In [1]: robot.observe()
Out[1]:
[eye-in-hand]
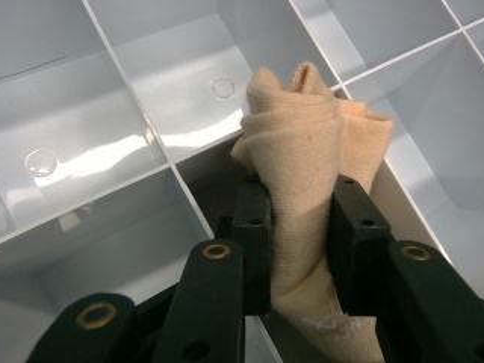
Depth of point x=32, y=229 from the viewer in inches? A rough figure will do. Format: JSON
{"answer_in": 3}

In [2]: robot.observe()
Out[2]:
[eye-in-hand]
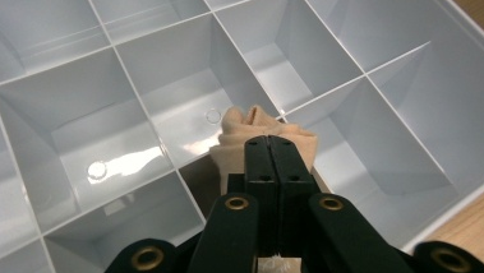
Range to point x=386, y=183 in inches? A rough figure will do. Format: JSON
{"answer_in": 7}

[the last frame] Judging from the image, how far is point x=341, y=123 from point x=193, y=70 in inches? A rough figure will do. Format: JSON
{"answer_in": 5}

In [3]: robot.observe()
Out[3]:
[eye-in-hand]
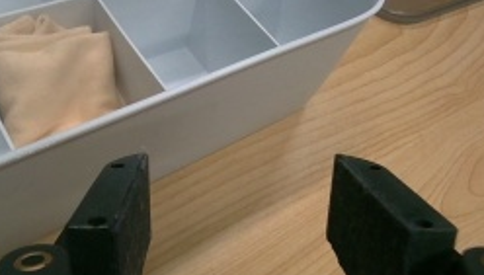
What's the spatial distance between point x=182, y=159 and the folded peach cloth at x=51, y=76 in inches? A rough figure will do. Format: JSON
{"answer_in": 3}

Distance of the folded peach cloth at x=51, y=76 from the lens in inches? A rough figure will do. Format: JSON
{"answer_in": 7}

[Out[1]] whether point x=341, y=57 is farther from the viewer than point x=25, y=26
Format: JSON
{"answer": true}

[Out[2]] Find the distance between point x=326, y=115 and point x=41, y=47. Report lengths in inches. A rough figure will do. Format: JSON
{"answer_in": 9}

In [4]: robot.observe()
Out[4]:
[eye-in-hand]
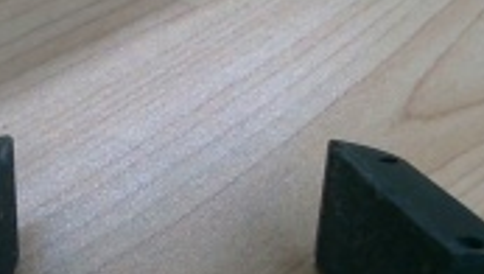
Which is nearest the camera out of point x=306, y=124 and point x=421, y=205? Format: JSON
{"answer": "point x=421, y=205"}

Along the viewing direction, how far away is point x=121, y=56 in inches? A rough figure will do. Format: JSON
{"answer_in": 5}

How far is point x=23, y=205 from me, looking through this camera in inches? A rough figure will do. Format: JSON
{"answer_in": 4}

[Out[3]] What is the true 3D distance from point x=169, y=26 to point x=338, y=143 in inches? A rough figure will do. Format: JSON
{"answer_in": 5}

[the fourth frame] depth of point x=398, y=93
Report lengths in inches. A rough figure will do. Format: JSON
{"answer_in": 5}

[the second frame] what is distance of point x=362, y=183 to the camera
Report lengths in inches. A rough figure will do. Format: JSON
{"answer_in": 8}

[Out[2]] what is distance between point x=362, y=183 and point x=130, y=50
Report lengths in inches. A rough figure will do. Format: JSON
{"answer_in": 7}

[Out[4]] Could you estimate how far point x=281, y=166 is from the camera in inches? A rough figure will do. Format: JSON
{"answer_in": 5}

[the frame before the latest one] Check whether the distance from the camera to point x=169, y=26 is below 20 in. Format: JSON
{"answer": true}

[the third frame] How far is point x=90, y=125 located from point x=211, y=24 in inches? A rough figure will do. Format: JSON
{"answer_in": 5}

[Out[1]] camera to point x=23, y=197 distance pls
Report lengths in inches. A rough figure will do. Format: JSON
{"answer_in": 5}

